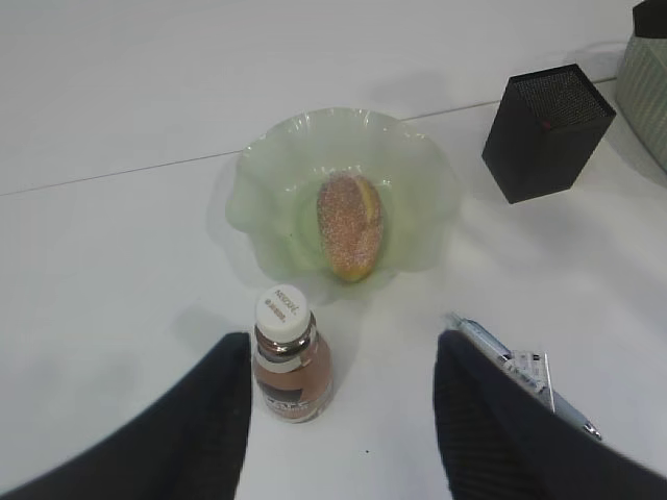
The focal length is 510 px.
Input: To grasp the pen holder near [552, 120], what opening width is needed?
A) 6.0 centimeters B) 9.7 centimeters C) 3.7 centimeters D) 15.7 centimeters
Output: B
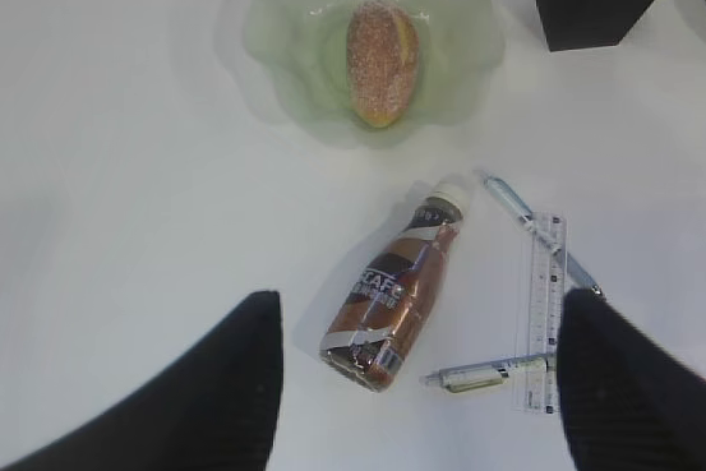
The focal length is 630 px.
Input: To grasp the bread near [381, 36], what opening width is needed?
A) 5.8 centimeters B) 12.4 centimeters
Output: A
